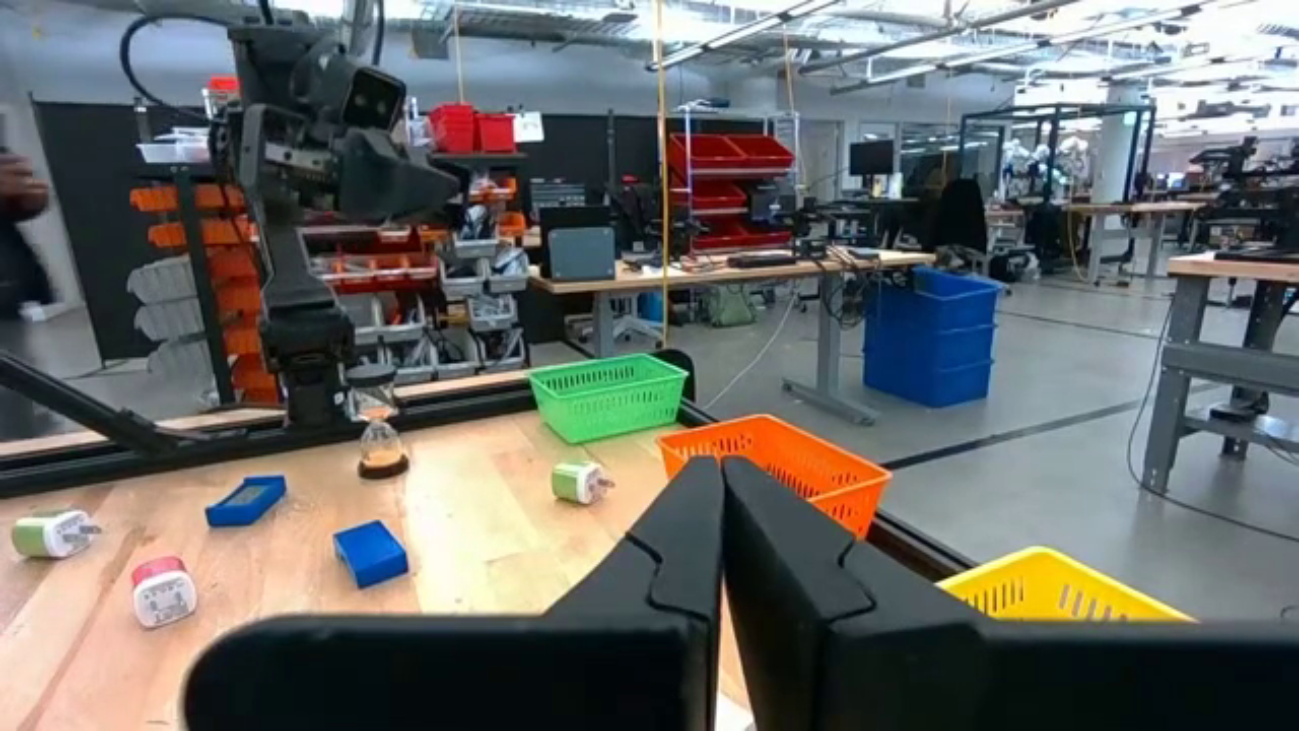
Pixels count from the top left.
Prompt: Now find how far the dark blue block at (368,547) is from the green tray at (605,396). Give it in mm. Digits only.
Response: 280

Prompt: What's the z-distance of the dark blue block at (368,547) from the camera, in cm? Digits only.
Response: 45.8

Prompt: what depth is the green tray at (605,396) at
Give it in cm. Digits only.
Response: 67.7

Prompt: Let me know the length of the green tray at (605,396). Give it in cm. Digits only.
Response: 15.4

